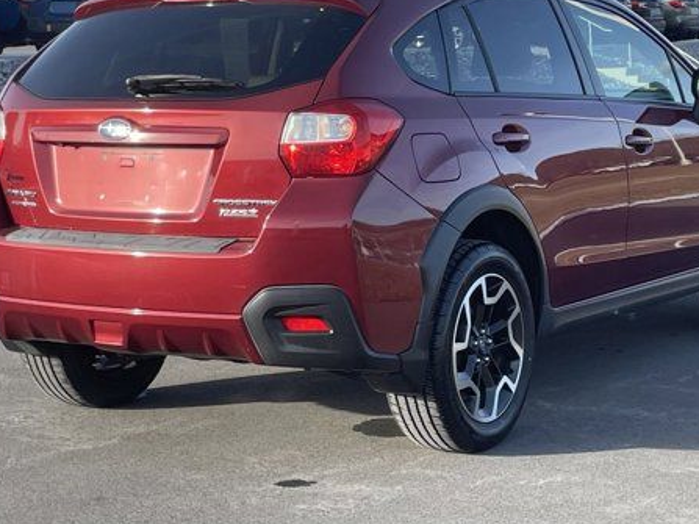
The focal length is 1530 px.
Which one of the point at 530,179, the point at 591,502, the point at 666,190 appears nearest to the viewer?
the point at 591,502

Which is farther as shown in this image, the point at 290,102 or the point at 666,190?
the point at 666,190

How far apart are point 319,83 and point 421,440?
4.40ft

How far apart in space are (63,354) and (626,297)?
7.77ft

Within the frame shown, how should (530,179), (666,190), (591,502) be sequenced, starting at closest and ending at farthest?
(591,502) → (530,179) → (666,190)

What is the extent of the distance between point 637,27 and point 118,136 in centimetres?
289

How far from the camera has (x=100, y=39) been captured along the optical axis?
18.2 feet

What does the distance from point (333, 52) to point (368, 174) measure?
1.55 feet

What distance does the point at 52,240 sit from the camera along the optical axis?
17.3 ft

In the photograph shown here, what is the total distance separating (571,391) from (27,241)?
2.39 metres

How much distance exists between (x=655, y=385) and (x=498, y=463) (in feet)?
4.63

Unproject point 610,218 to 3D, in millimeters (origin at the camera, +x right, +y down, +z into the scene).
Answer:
(1075, -180, 6281)

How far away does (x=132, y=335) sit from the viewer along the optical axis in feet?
16.8

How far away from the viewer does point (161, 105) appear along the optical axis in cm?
513

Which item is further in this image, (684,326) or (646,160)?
(684,326)

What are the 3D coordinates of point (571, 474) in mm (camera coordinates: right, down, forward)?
(747, 716, 5154)

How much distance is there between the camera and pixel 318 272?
4.91 meters

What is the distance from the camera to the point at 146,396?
256 inches

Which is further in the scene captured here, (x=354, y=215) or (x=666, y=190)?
(x=666, y=190)

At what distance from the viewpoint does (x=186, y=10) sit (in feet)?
17.8

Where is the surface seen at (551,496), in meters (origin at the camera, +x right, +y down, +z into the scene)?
(0.64, 0.75, 4.90)

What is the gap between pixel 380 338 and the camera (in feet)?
16.4

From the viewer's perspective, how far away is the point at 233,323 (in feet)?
16.2
